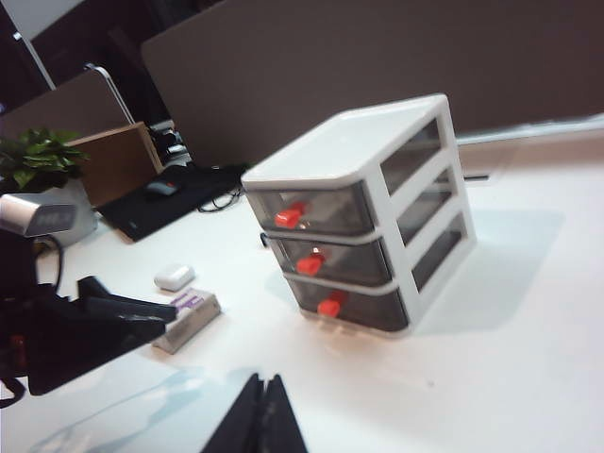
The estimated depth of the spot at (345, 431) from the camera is 29.8 centimetres.
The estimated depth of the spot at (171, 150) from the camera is 158.2 centimetres.
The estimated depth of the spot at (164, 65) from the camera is 96.1 centimetres.
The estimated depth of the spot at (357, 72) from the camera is 70.5 centimetres.
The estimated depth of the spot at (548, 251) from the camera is 39.1 centimetres.
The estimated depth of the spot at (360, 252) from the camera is 32.8 centimetres.
